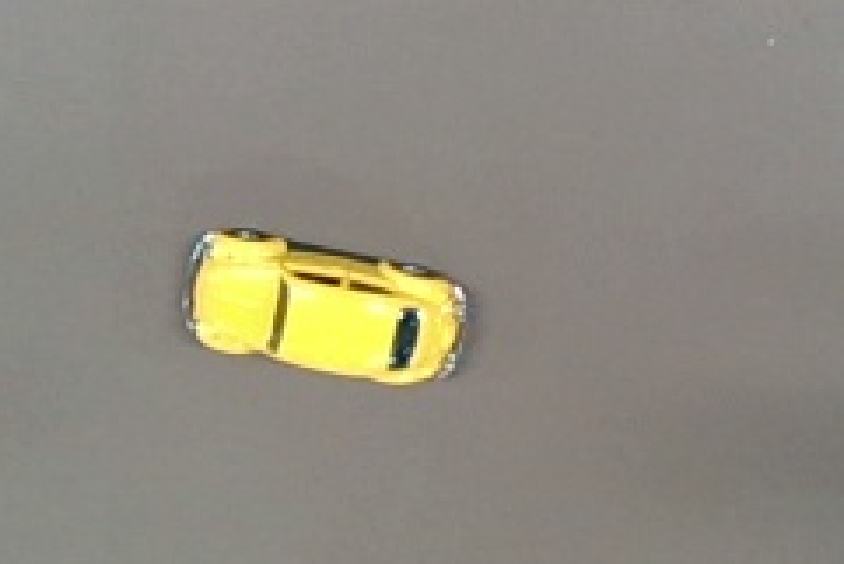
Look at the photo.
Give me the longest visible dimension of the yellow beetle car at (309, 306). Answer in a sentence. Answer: Taking its longest dimension, the yellow beetle car at (309, 306) measures about 11.2 cm.
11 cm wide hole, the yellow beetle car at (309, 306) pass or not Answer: Yes.
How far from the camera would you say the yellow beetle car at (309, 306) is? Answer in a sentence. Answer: Measured from the camera, the yellow beetle car at (309, 306) is 52.1 cm away.
